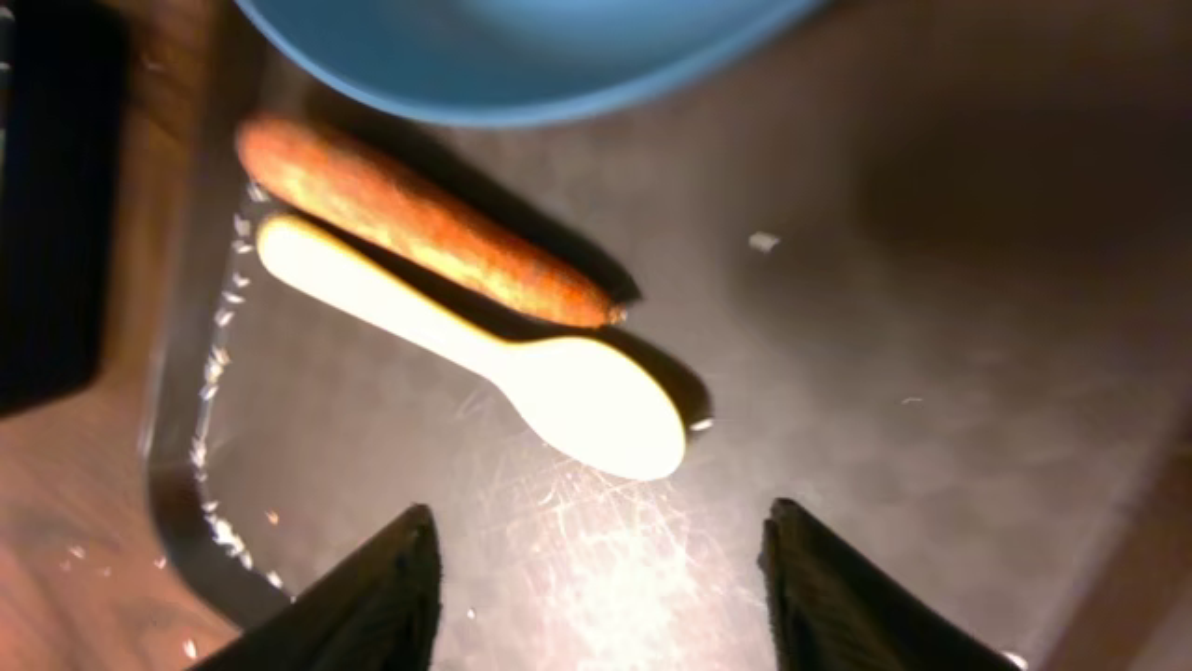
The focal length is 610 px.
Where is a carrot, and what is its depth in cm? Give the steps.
Location: (317, 168)
Edge pixels: (412, 260), (446, 192)
Span in pixels = sqrt((446 - 412)**2 + (260 - 192)**2) = 76 px
Actual span ~ 2.2 cm
Depth = focal length * actual span / span in pixels = 610 * 2.2 / 76 = 17.7 cm
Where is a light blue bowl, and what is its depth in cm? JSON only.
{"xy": [449, 62], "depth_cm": 15.9}
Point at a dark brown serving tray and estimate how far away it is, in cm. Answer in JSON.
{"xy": [934, 356], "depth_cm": 14.2}
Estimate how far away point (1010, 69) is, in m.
0.131
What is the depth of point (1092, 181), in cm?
12.8
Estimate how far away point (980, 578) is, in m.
0.143
